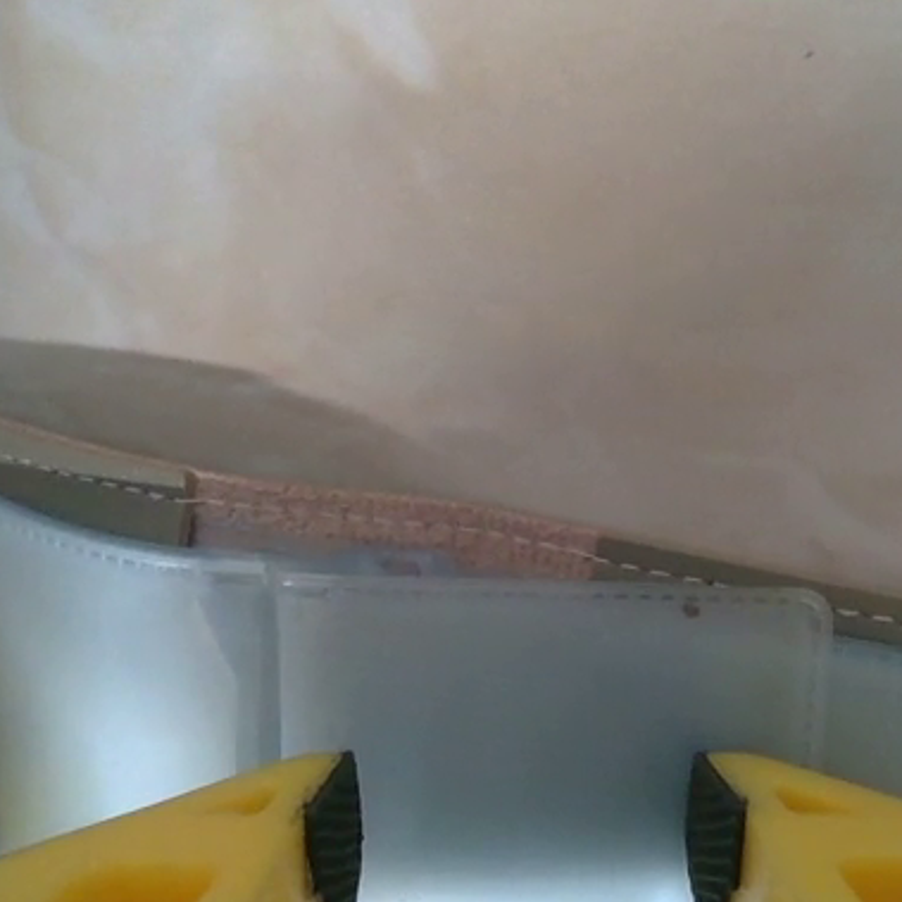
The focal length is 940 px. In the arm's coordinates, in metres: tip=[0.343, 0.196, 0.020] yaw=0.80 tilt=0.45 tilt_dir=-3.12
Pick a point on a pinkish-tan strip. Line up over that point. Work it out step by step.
Pinkish-tan strip: at (384, 524)
Spot straight below the gripper: (540, 779)
Gap right in the picture ~ -0.019 m
Gap up in the picture ~ 0.025 m
Picture right, in the arm's axes = (cos(yaw), sin(yaw)) = (cos(0.80), sin(0.80)) = (0.697, 0.717)
Picture up, in the arm's axes = (-sin(yaw), cos(yaw)) = (-0.717, 0.697)
Move = gap right * picture right + gap up * picture up = -0.019 * (0.697, 0.717) + 0.025 * (-0.717, 0.697) = (-0.031, 0.004) m
Goal = tip + move = (0.343, 0.196) + (-0.031, 0.004) = (0.312, 0.200) m
Distance to move = sqrt((-0.031)**2 + 0.004**2) = 0.031 m
Lined up to begin with (within 0.02 m)? 0.031 >= 0.02, so no
